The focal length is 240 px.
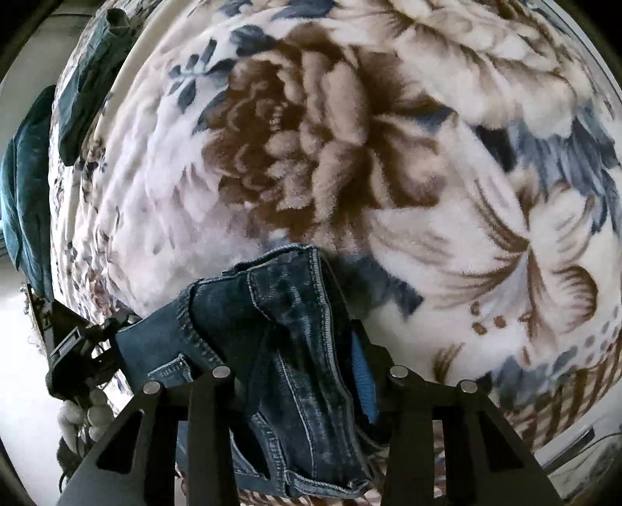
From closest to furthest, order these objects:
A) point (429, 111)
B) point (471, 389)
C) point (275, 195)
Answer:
point (471, 389), point (429, 111), point (275, 195)

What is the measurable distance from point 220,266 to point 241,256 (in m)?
0.025

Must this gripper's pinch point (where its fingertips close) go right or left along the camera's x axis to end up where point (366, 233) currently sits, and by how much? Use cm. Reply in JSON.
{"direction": "right", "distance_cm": 3.4}

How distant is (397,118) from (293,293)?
120 mm

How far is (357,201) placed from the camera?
0.134 meters

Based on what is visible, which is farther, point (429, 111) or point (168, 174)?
point (168, 174)

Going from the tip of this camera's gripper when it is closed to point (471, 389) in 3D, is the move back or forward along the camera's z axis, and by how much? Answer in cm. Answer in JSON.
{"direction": "back", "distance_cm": 6.7}

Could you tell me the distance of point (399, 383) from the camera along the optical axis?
7.1 cm

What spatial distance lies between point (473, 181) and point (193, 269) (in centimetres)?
22.2

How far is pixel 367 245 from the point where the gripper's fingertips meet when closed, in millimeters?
60

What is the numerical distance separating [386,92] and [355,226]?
0.088 m

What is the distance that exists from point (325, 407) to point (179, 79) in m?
0.306

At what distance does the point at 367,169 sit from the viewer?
0.128 m

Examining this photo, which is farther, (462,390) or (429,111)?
(429,111)

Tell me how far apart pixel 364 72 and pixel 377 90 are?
0.051 feet

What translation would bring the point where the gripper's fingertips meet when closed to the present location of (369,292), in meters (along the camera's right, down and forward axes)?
(0.038, -0.018, 0.014)

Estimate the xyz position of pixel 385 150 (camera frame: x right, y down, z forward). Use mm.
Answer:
(45, -65, 122)

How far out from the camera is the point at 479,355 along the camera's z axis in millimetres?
116

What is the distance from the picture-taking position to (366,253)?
13.9cm

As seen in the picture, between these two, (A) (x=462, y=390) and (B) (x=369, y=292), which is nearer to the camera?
(A) (x=462, y=390)

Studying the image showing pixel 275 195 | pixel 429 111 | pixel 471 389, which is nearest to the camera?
pixel 471 389

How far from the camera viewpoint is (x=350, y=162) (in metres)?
0.129

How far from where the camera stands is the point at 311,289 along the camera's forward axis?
0.128 m

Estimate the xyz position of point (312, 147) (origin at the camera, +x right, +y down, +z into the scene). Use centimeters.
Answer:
(0.4, -7.1, 13.5)

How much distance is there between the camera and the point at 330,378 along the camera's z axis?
0.120m

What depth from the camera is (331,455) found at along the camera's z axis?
0.114 metres

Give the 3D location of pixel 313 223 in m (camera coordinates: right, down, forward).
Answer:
(0.005, -0.025, 0.145)
